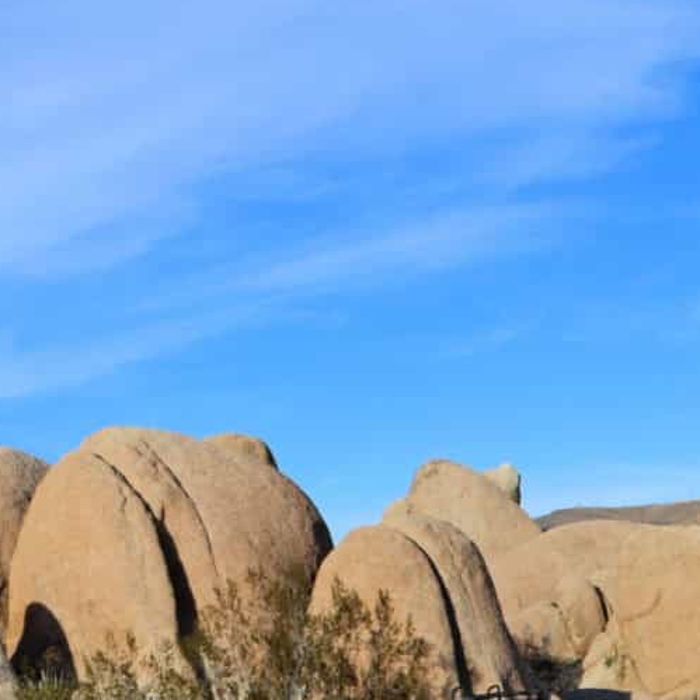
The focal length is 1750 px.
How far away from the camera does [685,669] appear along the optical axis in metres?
24.6

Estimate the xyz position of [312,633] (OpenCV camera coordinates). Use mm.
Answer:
(-322, 2404, 14854)

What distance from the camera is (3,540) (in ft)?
73.3

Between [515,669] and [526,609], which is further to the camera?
[526,609]

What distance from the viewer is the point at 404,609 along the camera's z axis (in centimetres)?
1636

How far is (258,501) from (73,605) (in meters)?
2.32

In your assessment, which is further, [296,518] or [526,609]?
[526,609]

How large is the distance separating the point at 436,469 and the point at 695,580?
404 inches

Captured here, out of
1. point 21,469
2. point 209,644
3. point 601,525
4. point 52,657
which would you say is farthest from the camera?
point 601,525

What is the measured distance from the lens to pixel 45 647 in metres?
18.6

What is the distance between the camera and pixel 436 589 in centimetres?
1671

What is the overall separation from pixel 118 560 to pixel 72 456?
5.07ft

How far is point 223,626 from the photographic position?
16005 millimetres

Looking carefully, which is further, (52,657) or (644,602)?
(644,602)

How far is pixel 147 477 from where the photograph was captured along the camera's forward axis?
19.0m

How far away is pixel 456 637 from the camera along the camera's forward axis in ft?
54.7

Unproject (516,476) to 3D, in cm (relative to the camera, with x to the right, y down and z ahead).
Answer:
(368, 279, 3868)

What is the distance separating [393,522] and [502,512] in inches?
643

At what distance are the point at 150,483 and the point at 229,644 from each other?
355 centimetres

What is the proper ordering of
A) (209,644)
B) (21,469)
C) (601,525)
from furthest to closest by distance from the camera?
1. (601,525)
2. (21,469)
3. (209,644)

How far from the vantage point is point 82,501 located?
1871 centimetres

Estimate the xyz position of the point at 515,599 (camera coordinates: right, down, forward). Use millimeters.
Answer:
(2697, 4072, 28576)

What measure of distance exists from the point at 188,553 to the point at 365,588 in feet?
9.14
